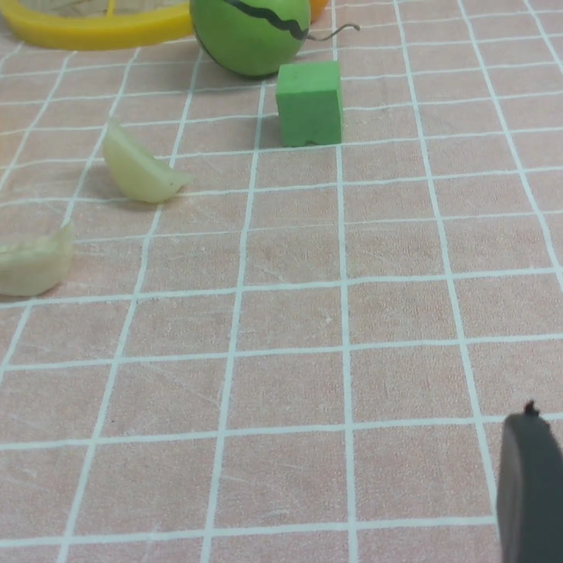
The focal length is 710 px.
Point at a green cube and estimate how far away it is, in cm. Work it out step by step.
Position in the image: (309, 91)
Opposite edges: (306, 63), (312, 143)
Span in the image = √((312 - 306)² + (143 - 63)²) = 80 px
Real span ≈ 4.5 cm
Depth = focal length × real span / span in the image = 710 × 4.5 / 80 = 39.9 cm
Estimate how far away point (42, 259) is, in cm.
32.8
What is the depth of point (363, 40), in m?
0.52
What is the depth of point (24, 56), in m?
0.54
